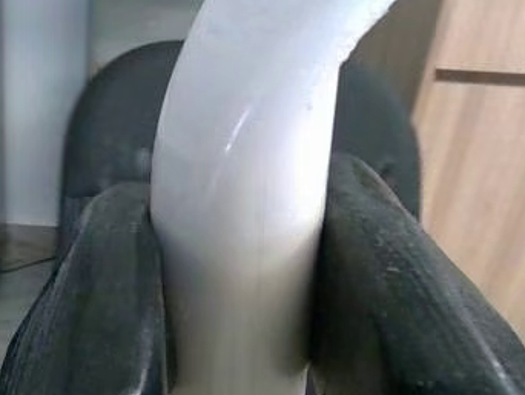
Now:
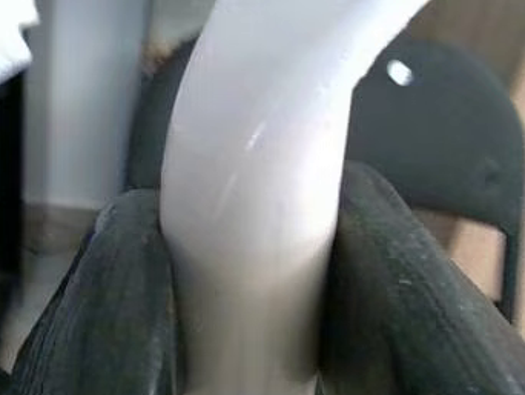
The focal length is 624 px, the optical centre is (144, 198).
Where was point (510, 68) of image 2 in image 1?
[414, 77]
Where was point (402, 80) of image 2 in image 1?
hidden
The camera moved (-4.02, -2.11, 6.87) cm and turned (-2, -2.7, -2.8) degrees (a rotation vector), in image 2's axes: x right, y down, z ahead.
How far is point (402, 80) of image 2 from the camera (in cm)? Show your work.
In image 1: hidden, so can't triangulate
Depth: about 65.6 cm
